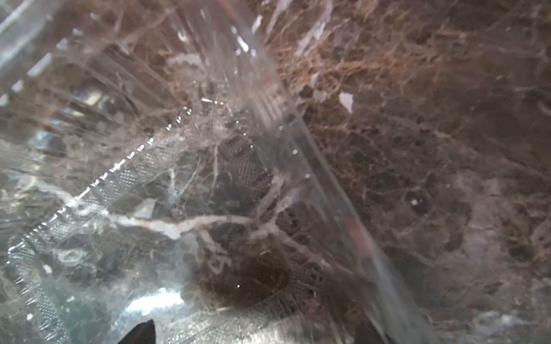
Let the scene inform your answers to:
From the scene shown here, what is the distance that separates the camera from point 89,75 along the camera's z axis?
0.118 metres

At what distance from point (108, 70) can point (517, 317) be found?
8.09 inches

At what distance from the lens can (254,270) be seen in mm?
110

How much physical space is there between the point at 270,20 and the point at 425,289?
4.97 inches

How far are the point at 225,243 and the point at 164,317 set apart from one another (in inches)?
1.87

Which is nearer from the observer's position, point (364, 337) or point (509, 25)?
point (364, 337)

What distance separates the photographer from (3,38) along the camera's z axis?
0.121 meters

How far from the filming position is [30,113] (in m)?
0.119

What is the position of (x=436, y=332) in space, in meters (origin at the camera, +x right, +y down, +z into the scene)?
(0.067, 0.063, 0.105)

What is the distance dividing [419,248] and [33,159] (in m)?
0.191

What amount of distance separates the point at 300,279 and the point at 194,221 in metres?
0.055

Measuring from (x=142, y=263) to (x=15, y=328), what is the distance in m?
0.087

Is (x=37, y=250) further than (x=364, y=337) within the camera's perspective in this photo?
Yes

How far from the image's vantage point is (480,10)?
109mm

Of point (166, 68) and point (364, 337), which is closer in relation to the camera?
point (364, 337)

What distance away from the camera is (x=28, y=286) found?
0.117 m

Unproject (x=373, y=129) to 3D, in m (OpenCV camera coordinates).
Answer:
(0.040, -0.016, 0.110)

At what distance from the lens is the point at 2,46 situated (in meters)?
0.121

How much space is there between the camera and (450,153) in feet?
0.353

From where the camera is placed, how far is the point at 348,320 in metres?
0.107

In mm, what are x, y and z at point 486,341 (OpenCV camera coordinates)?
(86, 65, 104)
